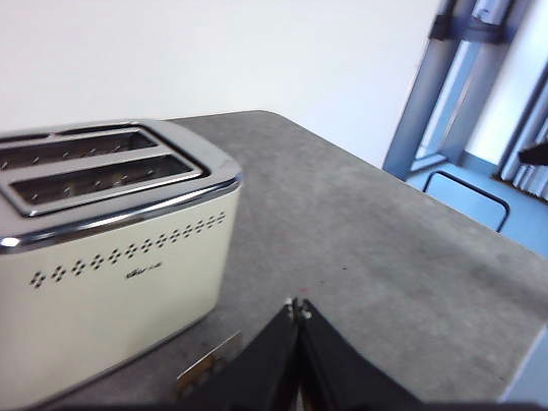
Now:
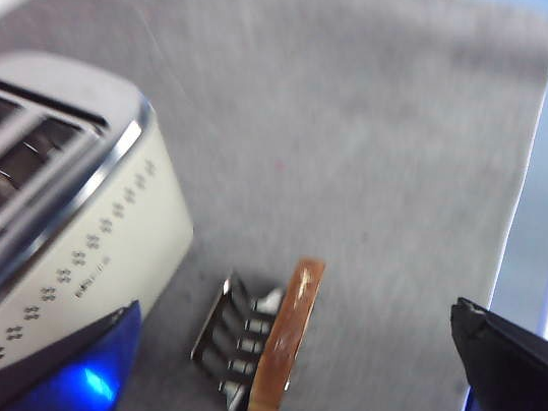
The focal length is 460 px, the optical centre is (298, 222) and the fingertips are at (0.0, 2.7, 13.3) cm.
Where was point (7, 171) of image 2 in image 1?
[125, 176]
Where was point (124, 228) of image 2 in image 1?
[181, 249]
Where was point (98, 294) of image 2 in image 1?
[137, 287]
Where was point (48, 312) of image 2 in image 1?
[103, 271]
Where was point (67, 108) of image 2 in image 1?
[187, 155]
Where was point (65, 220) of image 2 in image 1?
[155, 209]
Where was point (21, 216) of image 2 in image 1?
[119, 198]
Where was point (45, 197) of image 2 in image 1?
[141, 195]
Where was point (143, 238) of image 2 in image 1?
[186, 270]
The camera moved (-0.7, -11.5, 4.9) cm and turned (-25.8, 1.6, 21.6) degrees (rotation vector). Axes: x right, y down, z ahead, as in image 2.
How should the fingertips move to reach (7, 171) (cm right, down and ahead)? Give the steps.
Same point in image 1: (125, 176)
Lens distortion: small
Corrected for the turn = (125, 176) rotated by (25.8, -1.6, -21.6) degrees = (40, 30)
Parallax in y = 30 - 171 = -141 px
Pixels from centre = 30 - 222 = -192 px
Depth = (focal length * move down - pixels from centre * move ahead) / parallax = (460 * (-11.5) - (-192) * 4.9) / (-141) = (-5290 - (-940.8)) / (-141) = -4349.2 / (-141) = 30.8 cm
Right of the camera = (x - centre x) * depth / focal length = (7 - 298) * 30.8 / 460 = -19.5 cm
Down from the camera = (y - centre y) * depth / focal length = (171 - 222) * 30.8 / 460 = -3.4 cm
Offset = (right, down, depth) - fingertips = (-19.5, -3.4, 30.8) - (0.0, 2.7, 13.3) = (-19.5, -6.1, 17.5) cm
If I closed now, would that point be between the fingertips? no
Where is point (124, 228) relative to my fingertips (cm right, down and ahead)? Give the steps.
Same point in image 1: (181, 249)
Lens distortion: small
Corrected for the turn = (181, 249) rotated by (25.8, -1.6, -21.6) degrees = (139, 86)
Parallax in y = 86 - 228 = -142 px
Pixels from centre = 86 - 222 = -136 px
Depth = (focal length * move down - pixels from centre * move ahead) / parallax = (460 * (-11.5) - (-136) * 4.9) / (-142) = (-5290 - (-666.4)) / (-142) = -4623.6 / (-142) = 32.6 cm
Right of the camera = (x - centre x) * depth / focal length = (124 - 298) * 32.6 / 460 = -12.3 cm
Down from the camera = (y - centre y) * depth / focal length = (228 - 222) * 32.6 / 460 = 0.4 cm
Offset = (right, down, depth) - fingertips = (-12.3, 0.4, 32.6) - (0.0, 2.7, 13.3) = (-12.3, -2.3, 19.3) cm
If I closed now, would that point be between the fingertips? no
